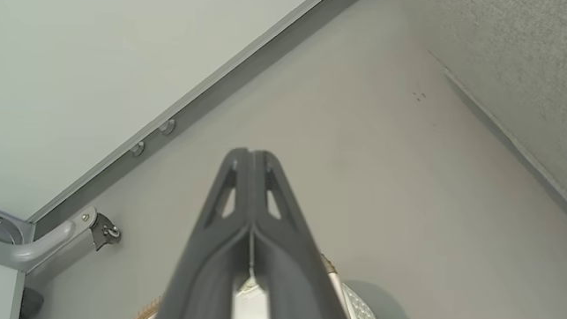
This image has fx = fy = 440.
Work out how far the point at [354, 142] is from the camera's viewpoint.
The distance from the camera to the point at [354, 142] is 633 millimeters.

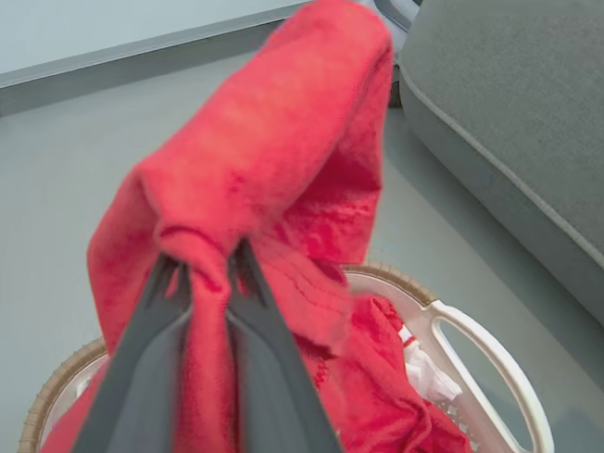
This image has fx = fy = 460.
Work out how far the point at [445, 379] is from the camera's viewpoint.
The distance from the camera to the point at [445, 379] is 346 millimeters.

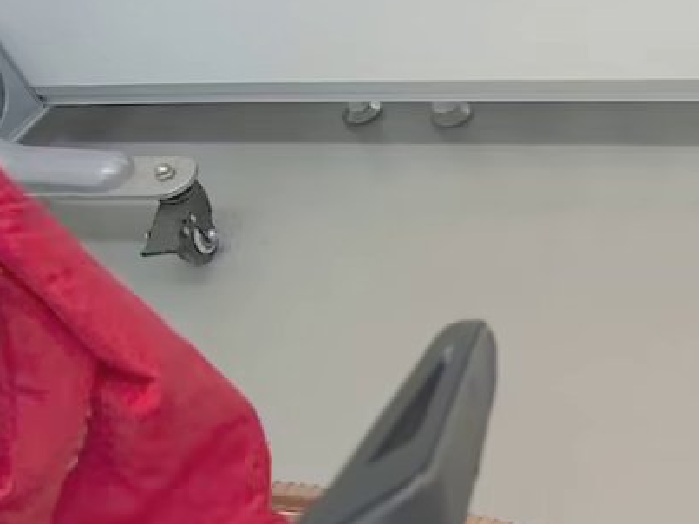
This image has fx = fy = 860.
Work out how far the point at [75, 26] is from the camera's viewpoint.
The distance from the camera to the point at [75, 26] is 840 millimeters.

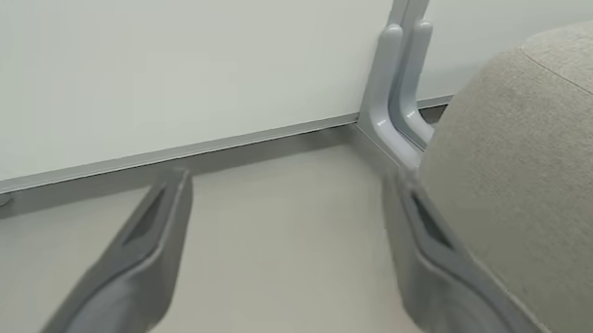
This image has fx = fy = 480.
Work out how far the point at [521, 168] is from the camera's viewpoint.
The distance from the camera to the point at [521, 168] is 466 millimeters.

